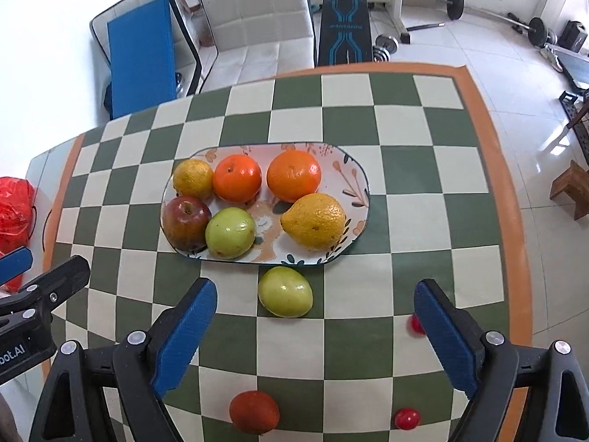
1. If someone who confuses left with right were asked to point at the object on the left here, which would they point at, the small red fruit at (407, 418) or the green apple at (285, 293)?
The small red fruit.
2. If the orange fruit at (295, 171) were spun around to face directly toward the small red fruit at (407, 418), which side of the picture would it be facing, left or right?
Right.
